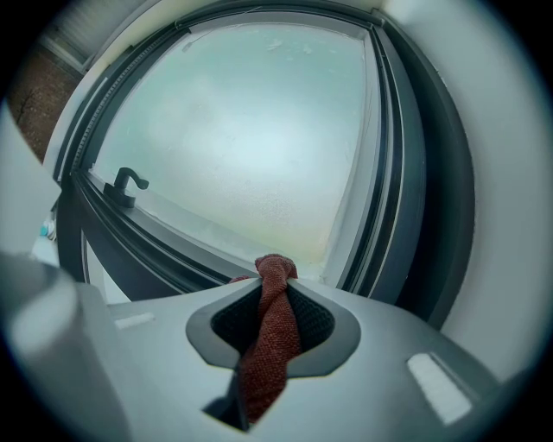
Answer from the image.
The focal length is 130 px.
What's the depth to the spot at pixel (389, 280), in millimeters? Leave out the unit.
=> 76
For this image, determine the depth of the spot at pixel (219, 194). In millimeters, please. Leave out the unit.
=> 172
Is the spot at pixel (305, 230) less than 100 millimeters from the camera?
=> no
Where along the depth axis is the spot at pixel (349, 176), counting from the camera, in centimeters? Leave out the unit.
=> 16.1
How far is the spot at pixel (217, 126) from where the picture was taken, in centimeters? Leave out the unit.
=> 17.6
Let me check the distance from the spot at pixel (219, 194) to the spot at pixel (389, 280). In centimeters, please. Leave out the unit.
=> 20.7
